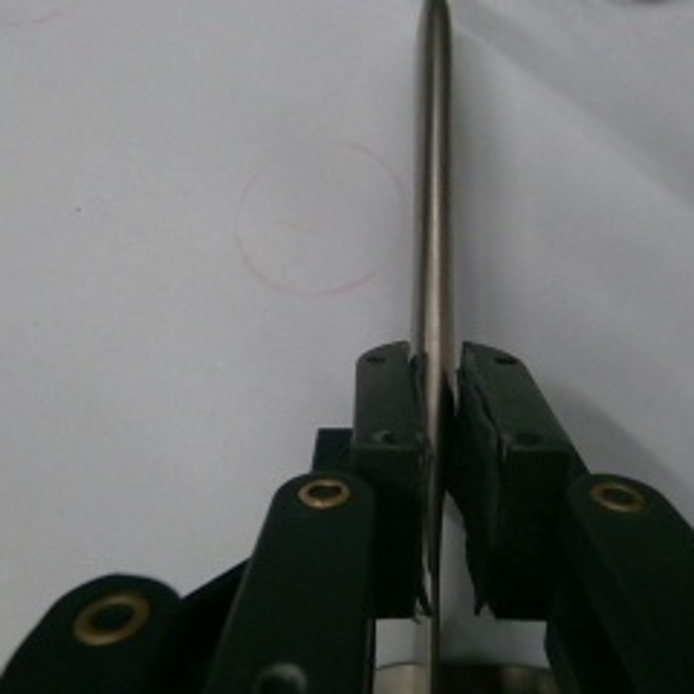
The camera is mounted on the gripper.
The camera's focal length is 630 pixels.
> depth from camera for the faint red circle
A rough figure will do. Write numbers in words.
Fourteen centimetres
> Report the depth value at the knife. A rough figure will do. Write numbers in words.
Ten centimetres
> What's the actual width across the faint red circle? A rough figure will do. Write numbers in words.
Four centimetres
